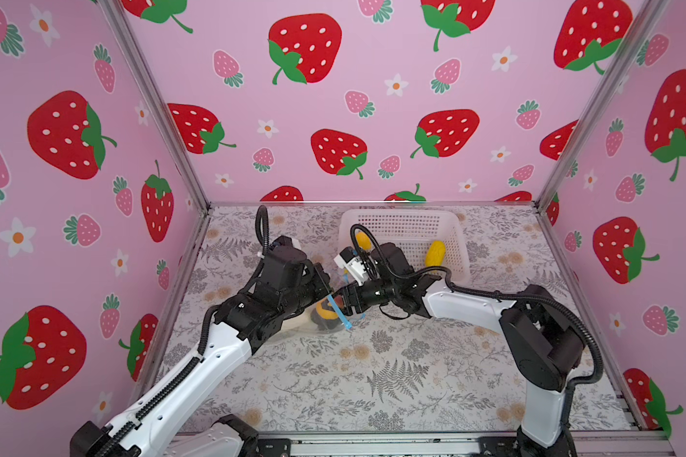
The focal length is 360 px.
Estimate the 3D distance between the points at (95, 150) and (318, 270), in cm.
55.5
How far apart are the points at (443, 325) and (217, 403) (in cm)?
59.3
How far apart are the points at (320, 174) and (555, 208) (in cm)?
80.9
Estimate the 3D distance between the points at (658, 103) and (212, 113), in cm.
111.2
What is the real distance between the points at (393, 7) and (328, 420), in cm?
96.1
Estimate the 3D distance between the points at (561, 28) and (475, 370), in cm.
85.1
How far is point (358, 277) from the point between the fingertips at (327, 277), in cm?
7.1
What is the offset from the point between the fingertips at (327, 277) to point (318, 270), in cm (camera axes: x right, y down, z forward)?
-1.0, -2.4, -10.9
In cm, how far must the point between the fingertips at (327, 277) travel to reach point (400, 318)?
18.7
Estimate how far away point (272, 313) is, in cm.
54.8
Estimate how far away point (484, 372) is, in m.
0.875
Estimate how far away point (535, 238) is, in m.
1.155
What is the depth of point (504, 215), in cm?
121.4
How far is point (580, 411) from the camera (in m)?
0.821
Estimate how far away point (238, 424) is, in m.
0.673
